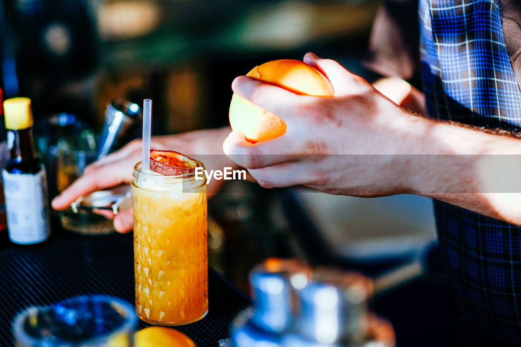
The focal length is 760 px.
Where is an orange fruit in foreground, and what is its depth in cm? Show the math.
Position in the image: (282, 79)
Endpoints: (234, 129), (313, 67)
Apparent size = √((313 − 234)² + (129 − 67)²) = 100 px
Physical size ≈ 9.1 cm
Depth = focal length × physical size / apparent size = 760 × 9.1 / 100 = 69.2 cm
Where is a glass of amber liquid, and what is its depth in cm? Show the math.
Position in the image: (169, 248)
Endpoints: (166, 176), (174, 324)
Apparent size = √((174 − 166)² + (324 − 176)²) = 148 px
Physical size ≈ 13.4 cm
Depth = focal length × physical size / apparent size = 760 × 13.4 / 148 = 68.8 cm
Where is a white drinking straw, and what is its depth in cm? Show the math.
Position in the image: (146, 135)
Endpoints: (145, 173), (147, 99)
Apparent size = √((147 − 145)² + (173 − 99)²) = 74 px
Physical size ≈ 6.5 cm
Depth = focal length × physical size / apparent size = 760 × 6.5 / 74 = 66.8 cm
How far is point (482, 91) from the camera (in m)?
0.815
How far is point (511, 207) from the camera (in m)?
0.682
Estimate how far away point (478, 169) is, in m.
0.679
